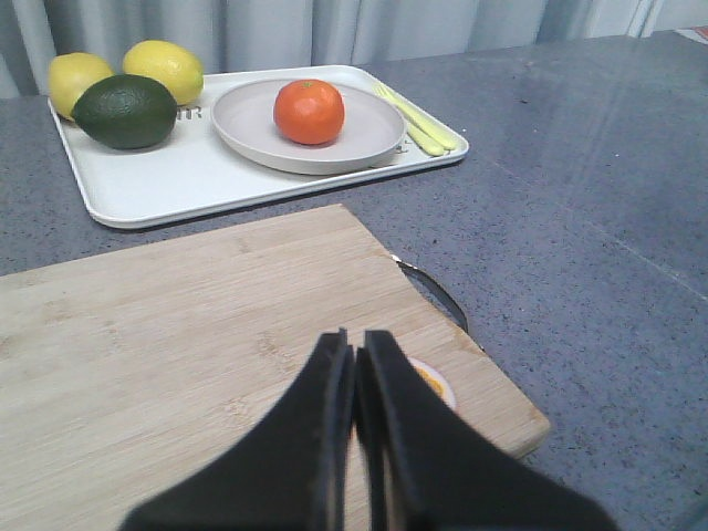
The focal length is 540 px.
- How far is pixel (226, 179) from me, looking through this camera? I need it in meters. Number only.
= 0.490
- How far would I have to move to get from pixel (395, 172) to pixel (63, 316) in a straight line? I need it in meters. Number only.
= 0.318
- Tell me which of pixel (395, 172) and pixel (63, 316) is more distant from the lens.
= pixel (395, 172)
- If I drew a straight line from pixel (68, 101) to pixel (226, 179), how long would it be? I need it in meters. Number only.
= 0.169
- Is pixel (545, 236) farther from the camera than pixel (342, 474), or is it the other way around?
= pixel (545, 236)
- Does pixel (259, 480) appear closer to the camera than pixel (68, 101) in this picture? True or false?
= True
